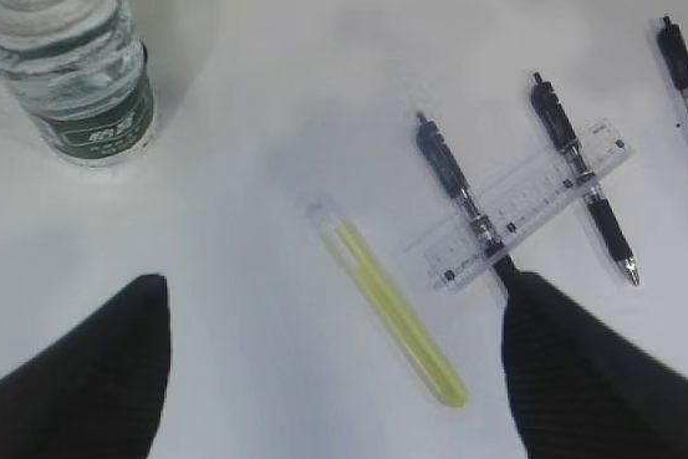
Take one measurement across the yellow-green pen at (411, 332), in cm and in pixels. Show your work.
Actual span: about 13.4 cm
Opposite edges: (315, 203), (463, 403)
Span in the image = sqrt((463 - 315)^2 + (403 - 203)^2) = 249 px
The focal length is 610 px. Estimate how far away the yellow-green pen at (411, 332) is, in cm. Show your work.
Distance from the camera = focal length * actual span / span in the image = 610 * 13.4 / 249 = 32.8 cm
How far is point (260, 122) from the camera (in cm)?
36.9
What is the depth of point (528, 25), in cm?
43.0
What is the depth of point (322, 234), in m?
0.350
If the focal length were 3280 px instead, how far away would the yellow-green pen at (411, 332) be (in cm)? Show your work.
Distance from the camera = focal length * actual span / span in the image = 3280 * 13.4 / 249 = 176.5 cm
